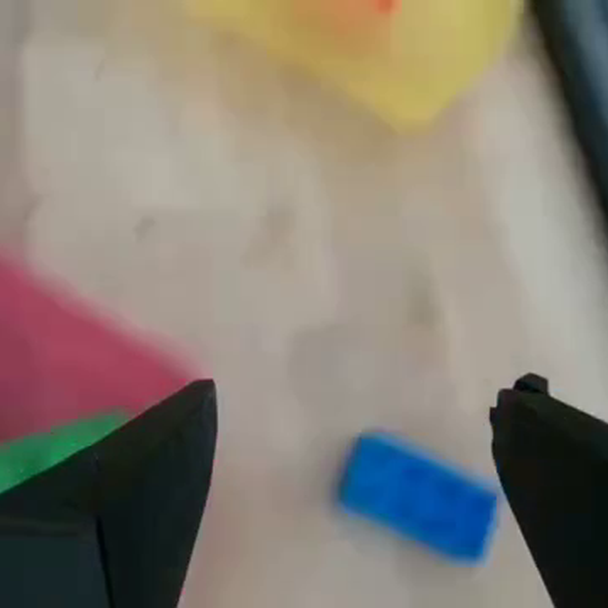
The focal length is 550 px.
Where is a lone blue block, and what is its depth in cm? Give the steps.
Location: (419, 495)
Edges: (345, 463), (493, 529)
Size in pixels = sqrt((493 - 345)^2 + (529 - 463)^2) = 162 px
True size: about 6.6 cm
Distance from the camera = focal length * true size / size in pixels = 550 * 6.6 / 162 = 22.4 cm
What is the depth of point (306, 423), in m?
0.241
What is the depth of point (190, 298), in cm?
24.7
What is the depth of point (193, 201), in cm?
26.2
